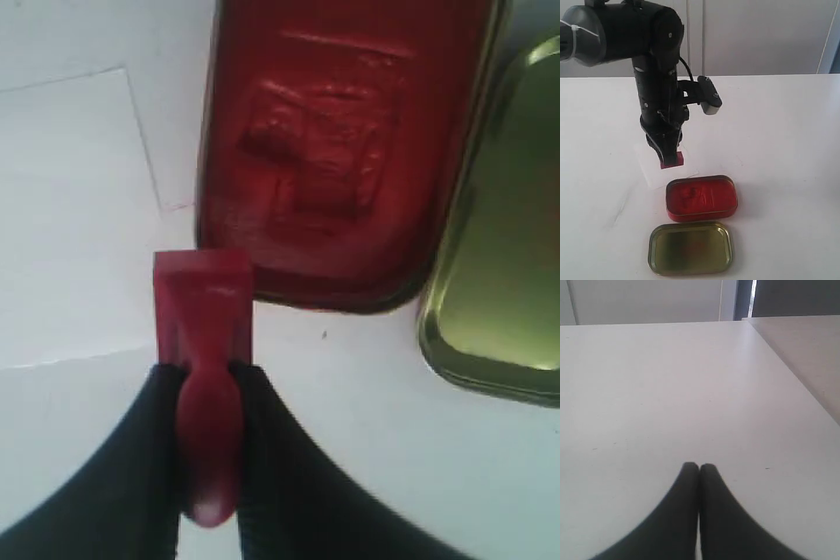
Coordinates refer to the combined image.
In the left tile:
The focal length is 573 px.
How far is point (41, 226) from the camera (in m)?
0.217
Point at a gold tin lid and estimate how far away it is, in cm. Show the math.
Pixel: (510, 233)
Endpoints: (495, 28), (495, 395)
Apparent size = 395 − 28 = 367 px
Real size ≈ 13.6 cm
Depth = focal length × real size / apparent size = 573 × 13.6 / 367 = 21.2 cm
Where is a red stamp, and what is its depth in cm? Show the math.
Pixel: (203, 308)
Endpoints: (203, 250), (203, 526)
Apparent size = 526 − 250 = 276 px
Real size ≈ 5.1 cm
Depth = focal length × real size / apparent size = 573 × 5.1 / 276 = 10.6 cm
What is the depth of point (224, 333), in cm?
10.7
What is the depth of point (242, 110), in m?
0.189
